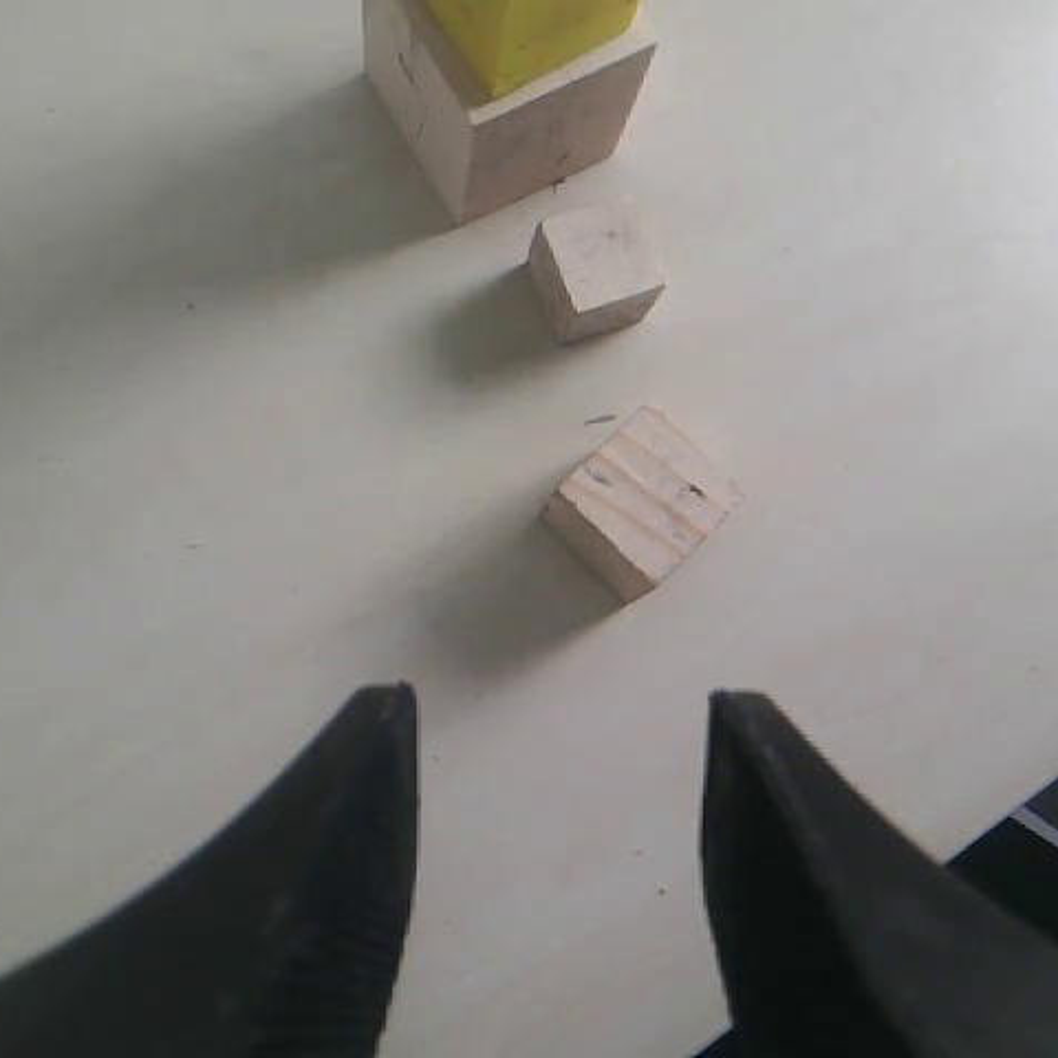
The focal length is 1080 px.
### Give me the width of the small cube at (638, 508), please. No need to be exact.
Side to side, the width of the small cube at (638, 508) is about 61 mm.

